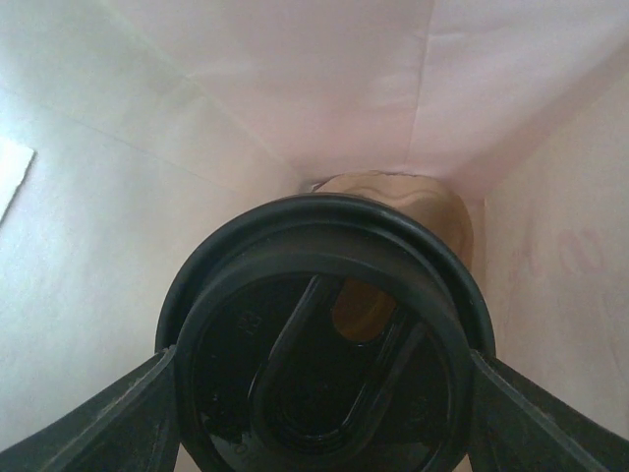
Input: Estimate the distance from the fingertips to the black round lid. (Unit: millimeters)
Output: Roughly 16 mm
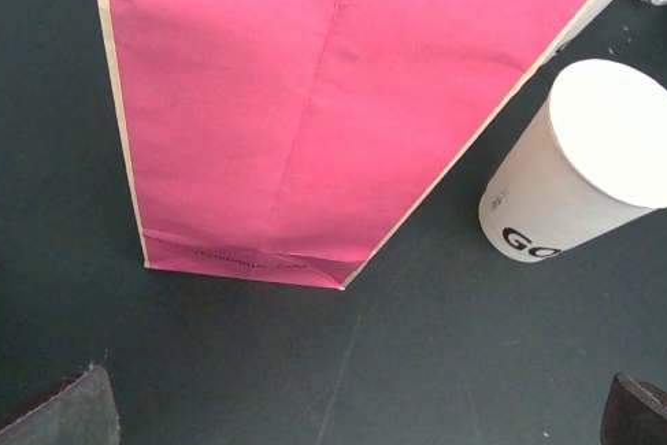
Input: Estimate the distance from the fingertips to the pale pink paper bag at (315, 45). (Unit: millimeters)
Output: Roughly 89 mm
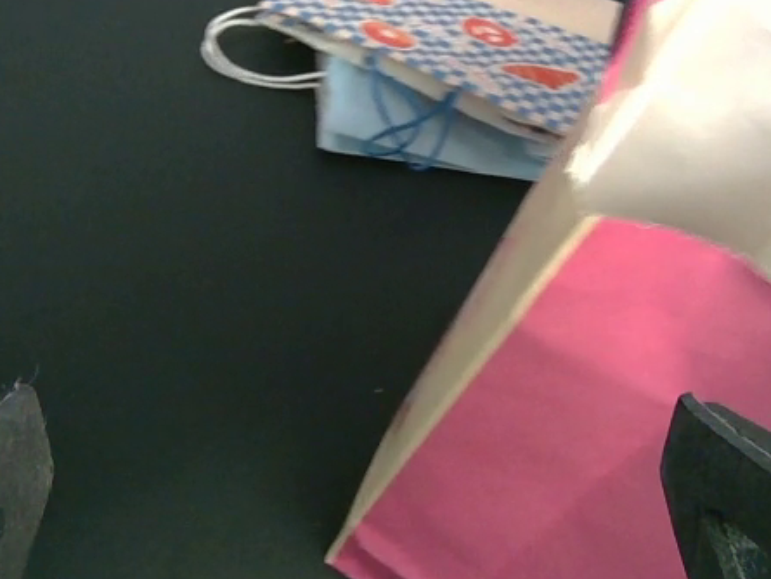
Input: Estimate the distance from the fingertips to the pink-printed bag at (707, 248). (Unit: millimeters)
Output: Roughly 92 mm
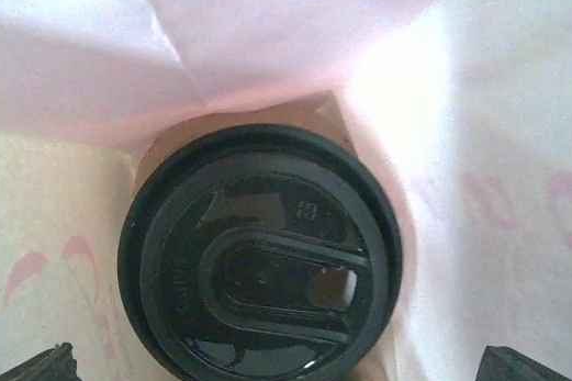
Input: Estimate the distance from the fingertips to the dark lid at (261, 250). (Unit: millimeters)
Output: Roughly 41 mm
